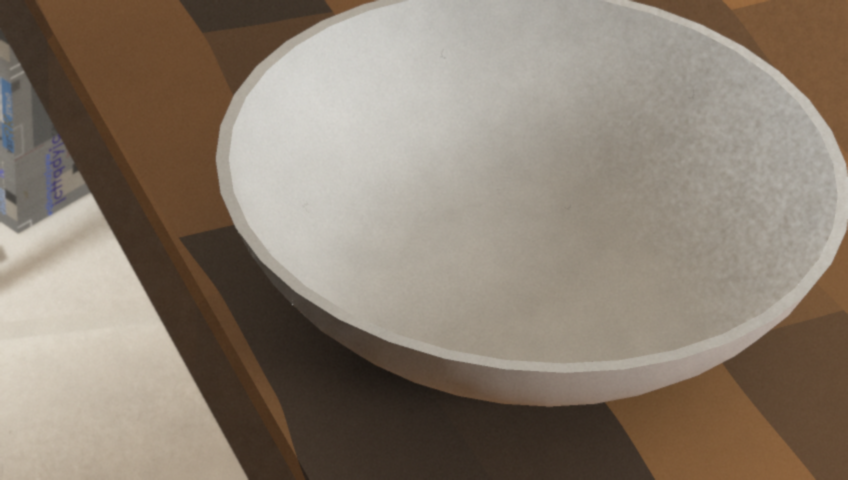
Is the bowl near [532, 193] more than 46 centimetres from where the picture was taken?
A) Yes
B) No

A

How far into the scene is the surface at [519, 278], counting from the camera?
A) 67 centimetres
B) 34 centimetres
C) 132 centimetres

A

how far away is the surface at [497, 377] from the camera in this shot
A) 31 centimetres
B) 114 centimetres
C) 16 centimetres
D) 60 centimetres

D

Now find how far the surface at [256, 158] is from the bowl near [532, 193].
A) 5 centimetres
B) 8 centimetres

B

What's the depth of the surface at [610, 267] in this frame?
A) 68 centimetres
B) 129 centimetres
C) 36 centimetres

A

Can you tell how far the surface at [569, 343] is from the camera?
A) 208 centimetres
B) 372 centimetres
C) 117 centimetres
D) 66 centimetres

D

Please compute the straight-line distance between the surface at [610, 267] and the surface at [519, 278]. [cm] Round it.

2 centimetres.

